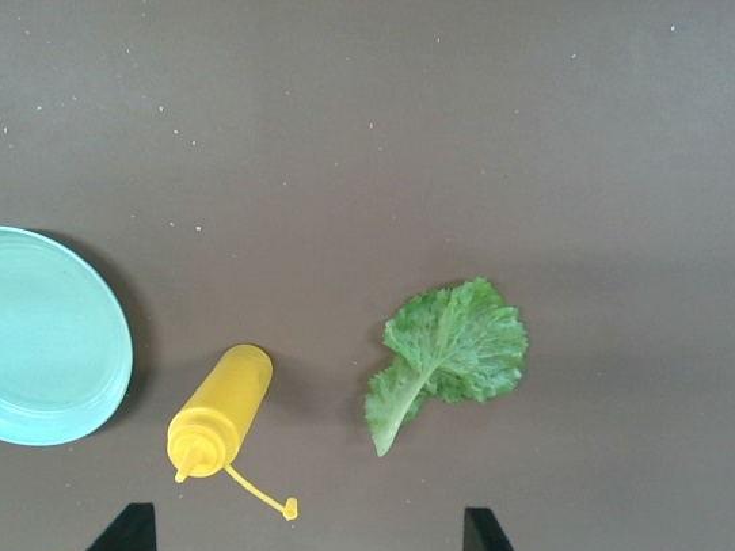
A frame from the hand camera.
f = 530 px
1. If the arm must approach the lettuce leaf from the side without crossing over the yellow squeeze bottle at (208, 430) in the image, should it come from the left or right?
right
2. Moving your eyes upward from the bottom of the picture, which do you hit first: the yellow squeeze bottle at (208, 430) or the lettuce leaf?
the yellow squeeze bottle
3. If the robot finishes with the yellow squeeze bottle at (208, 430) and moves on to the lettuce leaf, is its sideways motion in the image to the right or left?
right
